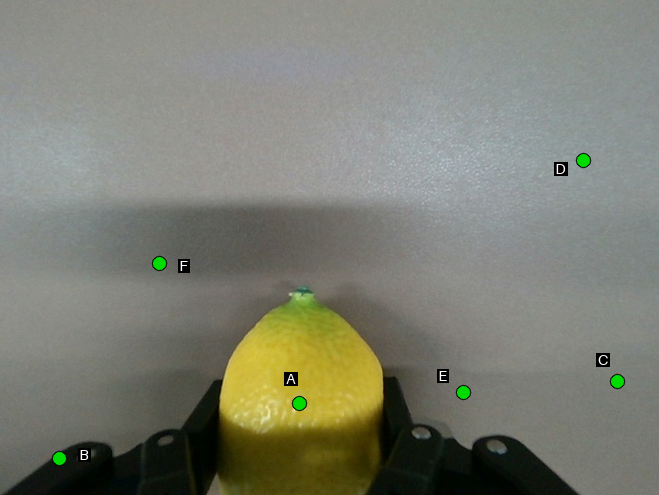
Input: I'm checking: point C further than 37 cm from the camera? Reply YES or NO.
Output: NO
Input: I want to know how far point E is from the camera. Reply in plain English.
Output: The range from the camera to point E is 16.5 cm.
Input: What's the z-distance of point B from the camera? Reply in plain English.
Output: The z-distance from the camera to point B is 10.4 cm.
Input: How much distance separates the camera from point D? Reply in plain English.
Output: Along the camera's viewing axis, point D is 15.2 cm out.
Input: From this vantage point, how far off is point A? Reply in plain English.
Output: The photo places point A at a depth of 11.0 cm.
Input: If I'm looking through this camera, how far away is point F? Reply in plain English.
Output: Measured from the camera, point F is 16.5 cm away.
